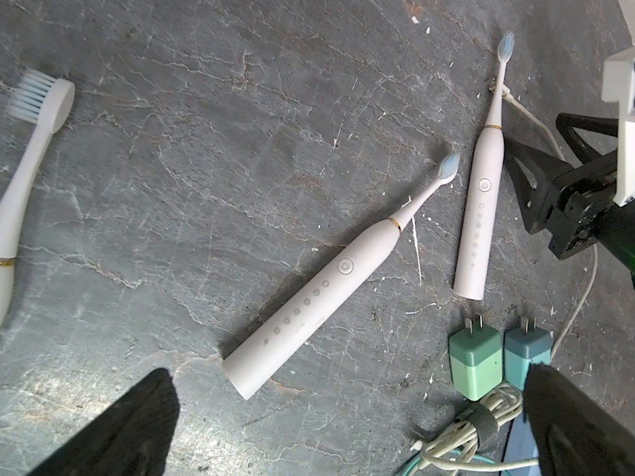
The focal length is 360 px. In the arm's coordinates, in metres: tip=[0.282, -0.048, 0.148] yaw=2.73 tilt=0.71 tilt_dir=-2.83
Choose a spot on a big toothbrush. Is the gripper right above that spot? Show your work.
Big toothbrush: at (259, 356)
Where the gripper would land: (227, 277)
Error right in the image ≈ 0.013 m
Error up in the image ≈ -0.040 m
Image right, in the arm's axes = (cos(yaw), sin(yaw)) = (cos(2.73), sin(2.73)) = (-0.916, 0.400)
Image up, in the arm's axes = (-sin(yaw), cos(yaw)) = (-0.400, -0.916)
Move = error right · image right + error up · image up = 0.013 · (-0.916, 0.400) + (-0.040) · (-0.400, -0.916) = (0.004, 0.042) m
Goal = tip + move = (0.282, -0.048) + (0.004, 0.042) = (0.286, -0.006) m
Distance to move = √(0.004² + 0.042²) = 0.042 m
Lined up (within 0.02 m)? 0.042 ≥ 0.02, so no
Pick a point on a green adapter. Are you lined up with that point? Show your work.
Green adapter: at (477, 345)
Where the gripper would land: (227, 277)
Error right in the image ≈ 0.193 m
Error up in the image ≈ -0.074 m
Image right, in the arm's axes = (cos(yaw), sin(yaw)) = (cos(2.73), sin(2.73)) = (-0.916, 0.400)
Image up, in the arm's axes = (-sin(yaw), cos(yaw)) = (-0.400, -0.916)
Move = error right · image right + error up · image up = 0.193 · (-0.916, 0.400) + (-0.074) · (-0.400, -0.916) = (-0.147, 0.145) m
Goal = tip + move = (0.282, -0.048) + (-0.147, 0.145) = (0.135, 0.097) m
Distance to move = √((-0.147)² + 0.145²) = 0.206 m
Lined up (within 0.02 m)? 0.206 ≥ 0.02, so no
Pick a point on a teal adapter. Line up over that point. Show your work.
Teal adapter: at (526, 341)
Where the gripper would land: (227, 277)
Error right in the image ≈ 0.267 m
Error up in the image ≈ -0.089 m
Image right, in the arm's axes = (cos(yaw), sin(yaw)) = (cos(2.73), sin(2.73)) = (-0.916, 0.400)
Image up, in the arm's axes = (-sin(yaw), cos(yaw)) = (-0.400, -0.916)
Move = error right · image right + error up · image up = 0.267 · (-0.916, 0.400) + (-0.089) · (-0.400, -0.916) = (-0.209, 0.188) m
Goal = tip + move = (0.282, -0.048) + (-0.209, 0.188) = (0.073, 0.140) m
Distance to move = √((-0.209)² + 0.188²) = 0.281 m
Lined up to begin with (within 0.02 m)? 0.281 ≥ 0.02, so no
